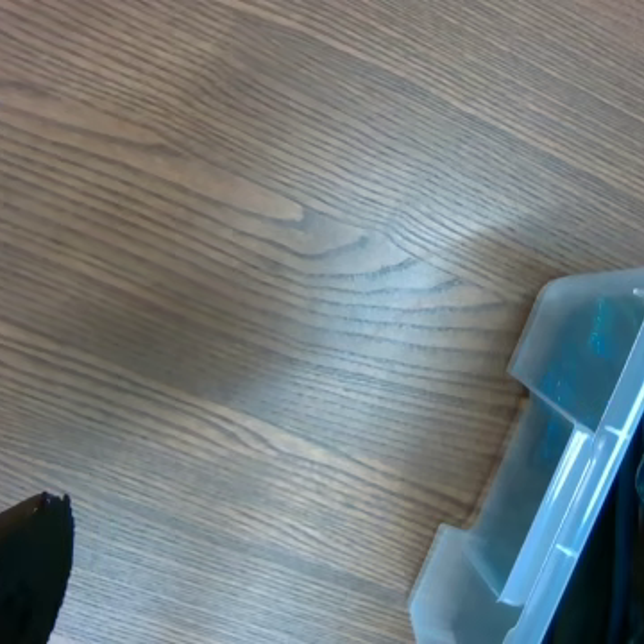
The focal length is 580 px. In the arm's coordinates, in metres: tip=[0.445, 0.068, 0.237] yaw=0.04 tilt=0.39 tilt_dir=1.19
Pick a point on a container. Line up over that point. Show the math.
Container: pixel (512, 575)
Spot straight below the gripper: (278, 341)
Error right in the image ~ 0.091 m
Error up in the image ~ -0.085 m
Image right, in the arm's axes = (cos(yaw), sin(yaw)) = (cos(0.04), sin(0.04)) = (0.999, 0.040)
Image up, in the arm's axes = (-sin(yaw), cos(yaw)) = (-0.040, 0.999)
Move = error right * image right + error up * image up = 0.091 * (0.999, 0.040) + (-0.085) * (-0.040, 0.999) = (0.094, -0.081) m
Goal = tip + move = (0.445, 0.068) + (0.094, -0.081) = (0.539, -0.013) m
Length of the move = sqrt(0.094**2 + (-0.081)**2) = 0.124 m
Lined up to begin with (within 0.02 m)? 0.124 >= 0.02, so no
